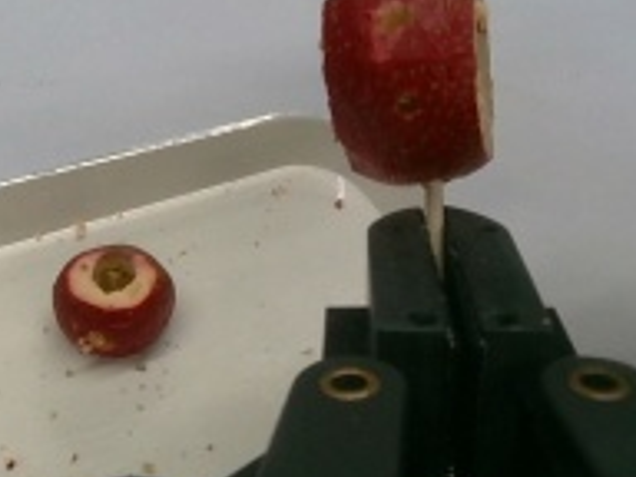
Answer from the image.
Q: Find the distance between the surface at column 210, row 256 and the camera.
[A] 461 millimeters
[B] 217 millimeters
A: [B]
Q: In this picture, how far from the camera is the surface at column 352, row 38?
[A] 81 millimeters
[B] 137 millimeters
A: [A]
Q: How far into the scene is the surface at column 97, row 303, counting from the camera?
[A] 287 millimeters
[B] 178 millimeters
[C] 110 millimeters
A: [B]
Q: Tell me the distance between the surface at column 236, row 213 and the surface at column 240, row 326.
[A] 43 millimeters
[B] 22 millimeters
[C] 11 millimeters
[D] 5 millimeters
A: [A]
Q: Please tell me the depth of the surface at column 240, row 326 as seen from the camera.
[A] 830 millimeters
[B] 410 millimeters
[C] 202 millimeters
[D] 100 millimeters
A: [C]
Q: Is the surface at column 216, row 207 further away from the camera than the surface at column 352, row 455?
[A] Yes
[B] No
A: [A]
